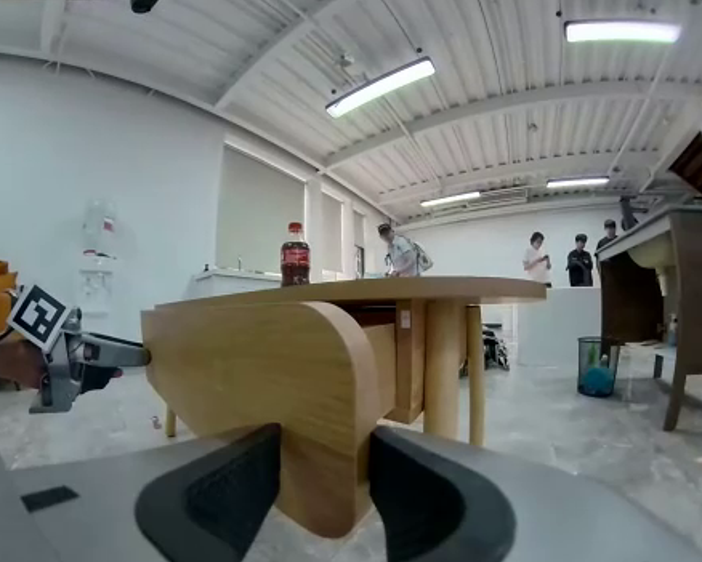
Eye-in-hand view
From this vantage point, how far off is the point at (x=446, y=239)? Tell me briefly. Looks like 5.55m.
Tell me how far it is between the point at (x=446, y=239) and the point at (x=193, y=271). Tell me briefly. roughly 5.18m
How far is the point at (x=335, y=210) from me, looking through this camera? Answer in a sentence. That's 4.61m.
How far does the point at (x=313, y=229) lie from the point of view of this shot? Answer in a sentence. The depth is 3.83m.
Give the depth of the point at (x=246, y=106) relative to the camera. Tell me briefly. About 2.54m from the camera.
Which object, the point at (x=278, y=266) or the point at (x=221, y=101), has more distance to the camera? Answer in a sentence. The more distant is the point at (x=278, y=266).
I'm checking: the point at (x=193, y=271) further than 1m from the camera? Yes or no? Yes.
Straight-line distance, the point at (x=221, y=101) to the point at (x=335, y=210)? Tell me briefly. ~2.75m
